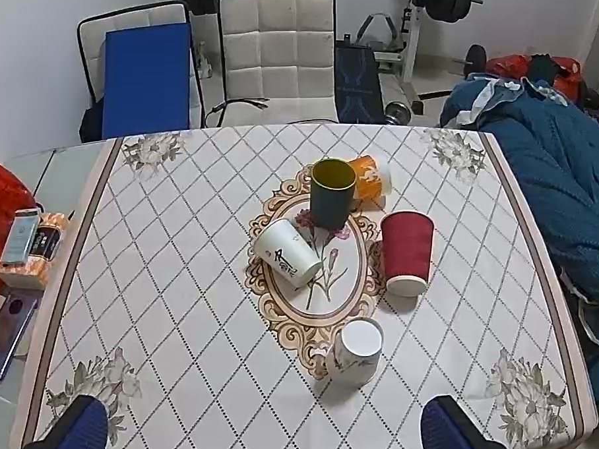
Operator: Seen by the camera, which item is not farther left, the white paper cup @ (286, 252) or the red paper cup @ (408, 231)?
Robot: The red paper cup
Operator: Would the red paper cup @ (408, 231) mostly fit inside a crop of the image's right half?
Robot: Yes
